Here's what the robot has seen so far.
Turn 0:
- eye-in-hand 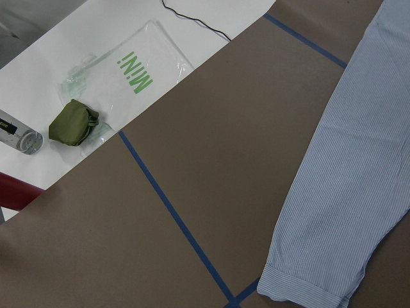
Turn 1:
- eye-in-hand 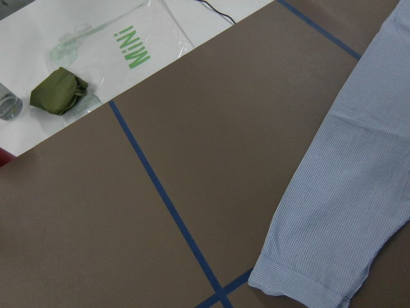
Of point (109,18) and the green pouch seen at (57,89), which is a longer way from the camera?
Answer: point (109,18)
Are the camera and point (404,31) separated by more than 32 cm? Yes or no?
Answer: yes
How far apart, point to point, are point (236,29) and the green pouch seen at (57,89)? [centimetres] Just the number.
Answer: 44.2
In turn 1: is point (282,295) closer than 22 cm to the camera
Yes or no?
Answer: no
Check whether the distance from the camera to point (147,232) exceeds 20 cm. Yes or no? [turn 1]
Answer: yes
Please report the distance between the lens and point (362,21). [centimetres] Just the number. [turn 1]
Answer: 54.1
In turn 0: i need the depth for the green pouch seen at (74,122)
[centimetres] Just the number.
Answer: 77.6
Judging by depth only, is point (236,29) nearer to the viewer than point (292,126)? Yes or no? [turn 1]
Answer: no
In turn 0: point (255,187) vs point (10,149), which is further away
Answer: point (10,149)
